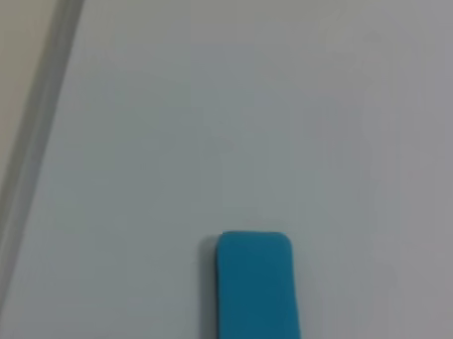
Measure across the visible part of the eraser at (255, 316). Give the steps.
Actual size ~ 4.7 cm
Edges: (217, 317), (298, 315)
Size in pixels = sqrt((298 - 217)**2 + (317 - 315)**2) = 81 px
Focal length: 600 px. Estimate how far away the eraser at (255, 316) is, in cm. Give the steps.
Distance = focal length * actual size / size in pixels = 600 * 4.7 / 81 = 34.8 cm
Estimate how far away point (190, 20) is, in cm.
52.0
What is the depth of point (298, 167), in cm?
44.3
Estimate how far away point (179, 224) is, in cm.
40.5
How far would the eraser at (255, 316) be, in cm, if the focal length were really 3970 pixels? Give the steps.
Distance = focal length * actual size / size in pixels = 3970 * 4.7 / 81 = 230.4 cm
